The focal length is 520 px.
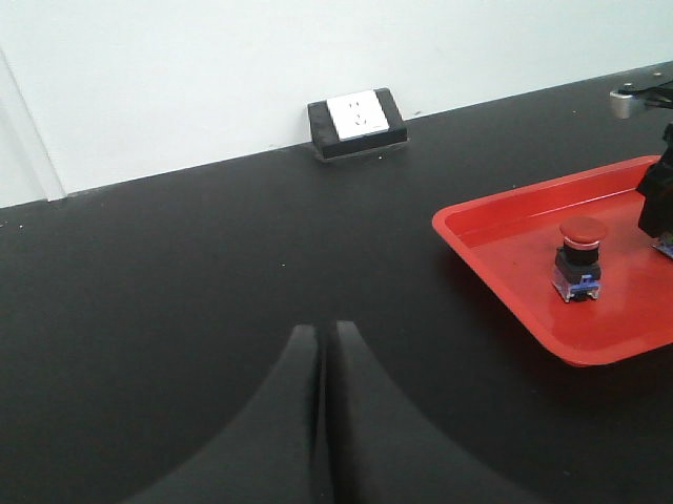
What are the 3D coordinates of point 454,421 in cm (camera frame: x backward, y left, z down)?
(-40.2, -9.8, 14.8)

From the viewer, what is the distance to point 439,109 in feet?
3.152

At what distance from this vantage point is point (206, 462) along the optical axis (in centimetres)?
6.6

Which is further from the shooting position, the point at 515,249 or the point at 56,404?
the point at 515,249

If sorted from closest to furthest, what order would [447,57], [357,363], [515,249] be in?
[357,363] < [515,249] < [447,57]

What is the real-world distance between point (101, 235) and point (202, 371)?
340 mm

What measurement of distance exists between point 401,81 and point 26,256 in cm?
65.1

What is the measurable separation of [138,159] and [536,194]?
62.1 cm

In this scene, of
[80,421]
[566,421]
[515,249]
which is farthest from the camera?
[515,249]

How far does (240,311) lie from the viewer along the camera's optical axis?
0.548 meters

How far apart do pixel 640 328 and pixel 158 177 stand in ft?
2.352

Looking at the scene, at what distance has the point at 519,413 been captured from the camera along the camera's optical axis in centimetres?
40.1

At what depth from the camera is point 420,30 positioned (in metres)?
0.882

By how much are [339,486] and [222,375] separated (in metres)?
0.398

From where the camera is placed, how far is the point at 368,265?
0.588 meters

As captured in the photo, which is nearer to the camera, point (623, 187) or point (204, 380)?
point (204, 380)

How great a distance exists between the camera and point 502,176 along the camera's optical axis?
0.724 metres

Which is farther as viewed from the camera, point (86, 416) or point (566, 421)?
point (86, 416)

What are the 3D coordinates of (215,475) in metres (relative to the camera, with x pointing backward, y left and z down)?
(-0.063, 0.013, 0.029)

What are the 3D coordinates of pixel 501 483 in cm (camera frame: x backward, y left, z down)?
(-6.3, -2.1, 3.1)

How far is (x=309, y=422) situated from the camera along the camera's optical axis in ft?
0.257

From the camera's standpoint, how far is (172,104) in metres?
0.838

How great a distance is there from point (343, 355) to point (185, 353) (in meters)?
0.440
